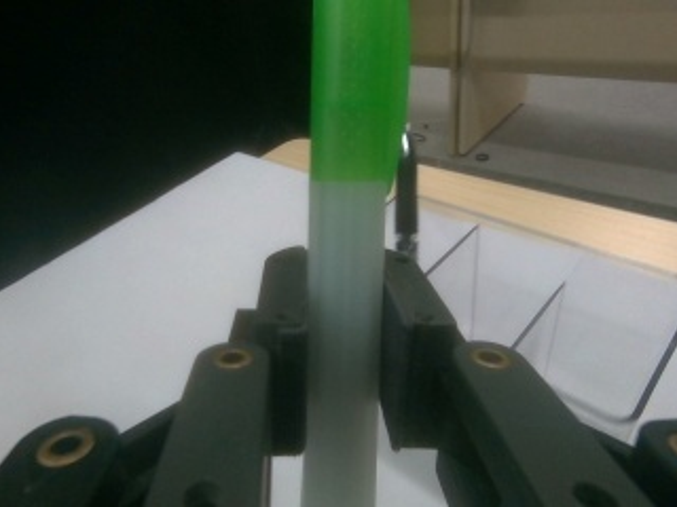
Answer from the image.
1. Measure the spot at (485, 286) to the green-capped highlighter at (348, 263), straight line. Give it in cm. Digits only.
16.6
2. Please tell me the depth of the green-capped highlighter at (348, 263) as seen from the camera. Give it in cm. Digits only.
8.2
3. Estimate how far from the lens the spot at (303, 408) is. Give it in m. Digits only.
0.078
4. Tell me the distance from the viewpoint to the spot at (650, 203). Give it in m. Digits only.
1.483
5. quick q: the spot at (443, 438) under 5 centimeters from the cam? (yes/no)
No.
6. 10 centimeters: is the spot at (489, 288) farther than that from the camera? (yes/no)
Yes.
